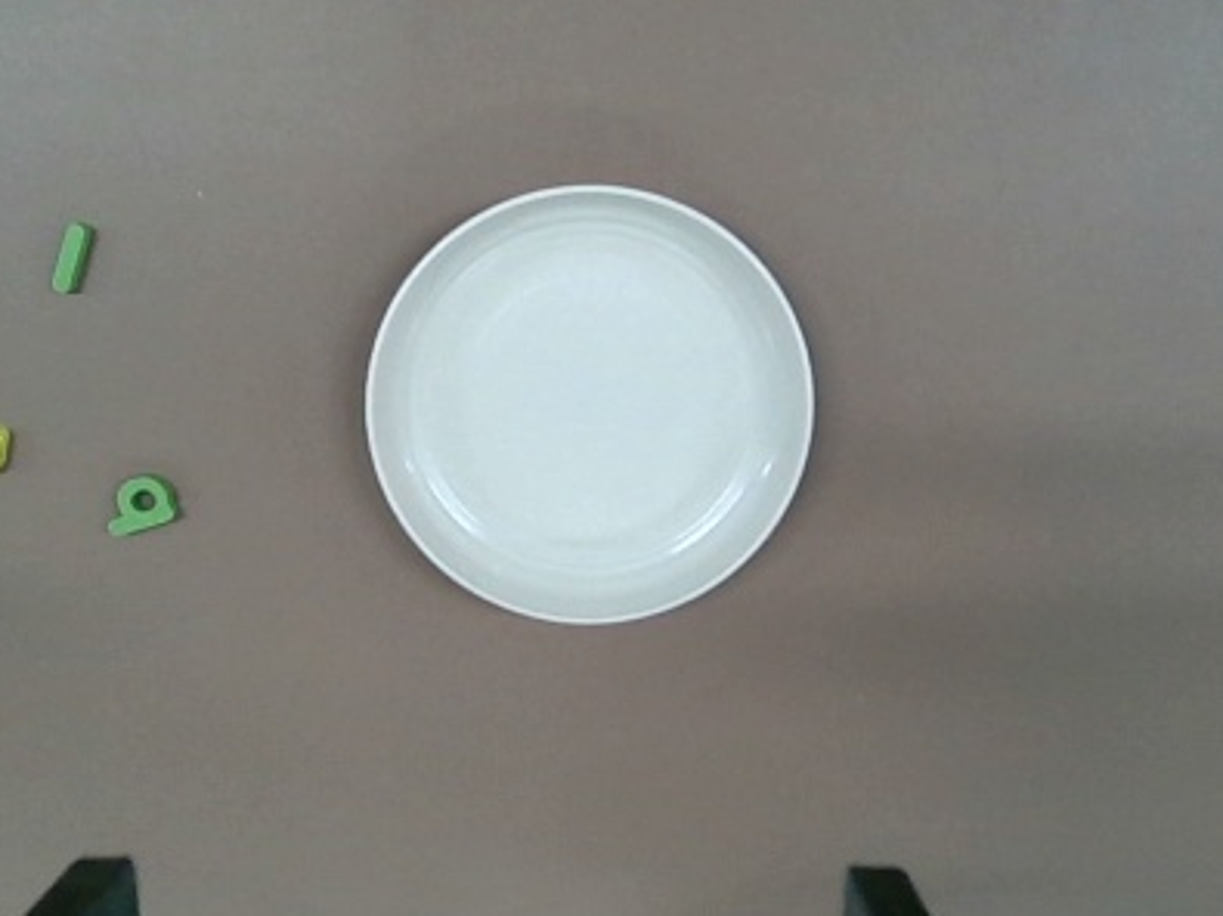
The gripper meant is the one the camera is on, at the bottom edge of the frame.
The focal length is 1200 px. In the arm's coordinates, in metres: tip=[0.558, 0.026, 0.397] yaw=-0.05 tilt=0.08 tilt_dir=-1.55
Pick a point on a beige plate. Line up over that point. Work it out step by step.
Beige plate: pixel (589, 406)
Spot straight below the gripper: (543, 415)
Offset right in the picture ~ 0.022 m
Offset up in the picture ~ 0.004 m
Picture right, in the arm's axes = (cos(yaw), sin(yaw)) = (cos(-0.05), sin(-0.05)) = (0.999, -0.050)
Picture up, in the arm's axes = (-sin(yaw), cos(yaw)) = (0.050, 0.999)
Move = offset right * picture right + offset up * picture up = 0.022 * (0.999, -0.050) + 0.004 * (0.050, 0.999) = (0.022, 0.003) m
Target = tip + move = (0.558, 0.026) + (0.022, 0.003) = (0.580, 0.029) m
Length of the move = sqrt(0.022**2 + 0.003**2) = 0.022 m
Lined up before the move (within 0.02 m)? 0.022 >= 0.02, so no
